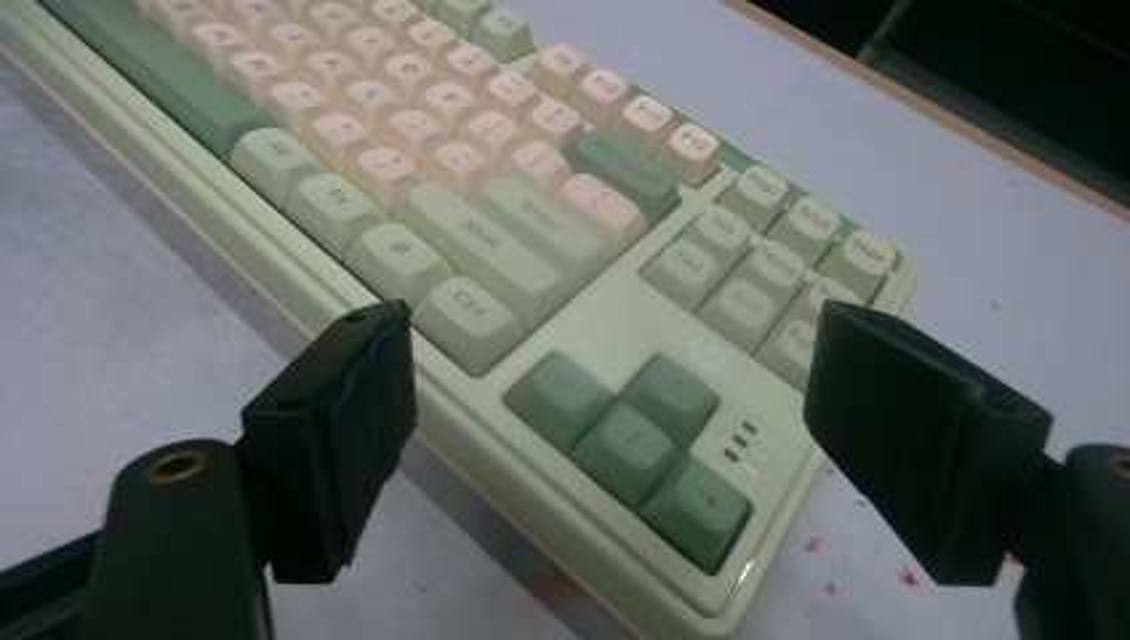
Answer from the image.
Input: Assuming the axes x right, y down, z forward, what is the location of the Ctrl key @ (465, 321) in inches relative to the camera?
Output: [-0.9, 0.0, 5.2]
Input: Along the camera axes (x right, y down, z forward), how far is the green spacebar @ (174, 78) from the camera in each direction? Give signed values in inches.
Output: [-4.3, -2.7, 6.3]
